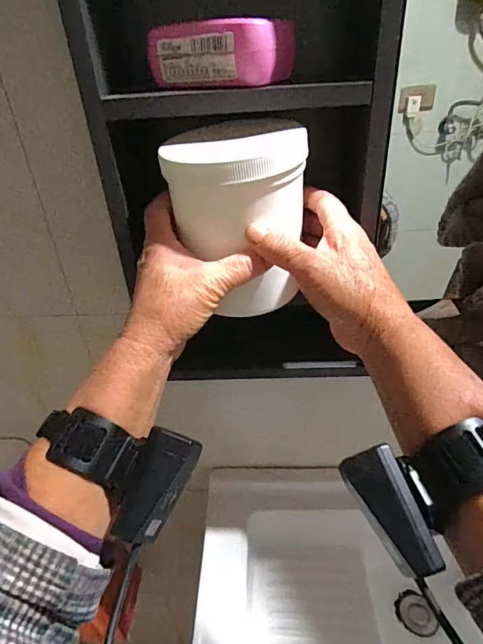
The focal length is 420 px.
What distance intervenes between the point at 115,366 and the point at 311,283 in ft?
0.476

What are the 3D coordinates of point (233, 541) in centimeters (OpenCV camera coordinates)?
(-1.2, 33.9, 65.2)

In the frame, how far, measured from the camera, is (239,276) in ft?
1.024

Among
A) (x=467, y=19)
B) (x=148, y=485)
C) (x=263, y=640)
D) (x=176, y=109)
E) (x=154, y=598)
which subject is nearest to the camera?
(x=148, y=485)

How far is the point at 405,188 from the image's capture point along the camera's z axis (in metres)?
1.600

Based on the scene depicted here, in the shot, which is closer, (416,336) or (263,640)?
(416,336)

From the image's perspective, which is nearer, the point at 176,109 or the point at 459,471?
the point at 459,471

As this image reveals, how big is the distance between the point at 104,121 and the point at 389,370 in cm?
27.6

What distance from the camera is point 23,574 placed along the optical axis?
223 mm

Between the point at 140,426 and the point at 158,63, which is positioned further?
the point at 158,63

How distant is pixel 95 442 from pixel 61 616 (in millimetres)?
93

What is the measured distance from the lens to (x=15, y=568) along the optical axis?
0.730ft

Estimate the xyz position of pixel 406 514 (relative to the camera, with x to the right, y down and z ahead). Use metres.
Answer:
(0.091, 0.106, 0.233)

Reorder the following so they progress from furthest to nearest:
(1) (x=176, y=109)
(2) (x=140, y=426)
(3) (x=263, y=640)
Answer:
(3) (x=263, y=640) → (1) (x=176, y=109) → (2) (x=140, y=426)

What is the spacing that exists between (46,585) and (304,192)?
12.69 inches

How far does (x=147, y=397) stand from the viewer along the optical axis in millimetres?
297

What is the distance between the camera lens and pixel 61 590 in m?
0.230

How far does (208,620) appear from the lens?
0.561 m

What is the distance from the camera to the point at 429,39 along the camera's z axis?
57.30 inches

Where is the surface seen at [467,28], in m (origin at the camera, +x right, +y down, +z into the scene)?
(0.667, -0.864, 1.240)

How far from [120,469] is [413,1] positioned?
5.764ft

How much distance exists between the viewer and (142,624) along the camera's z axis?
0.892m

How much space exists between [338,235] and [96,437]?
212 millimetres
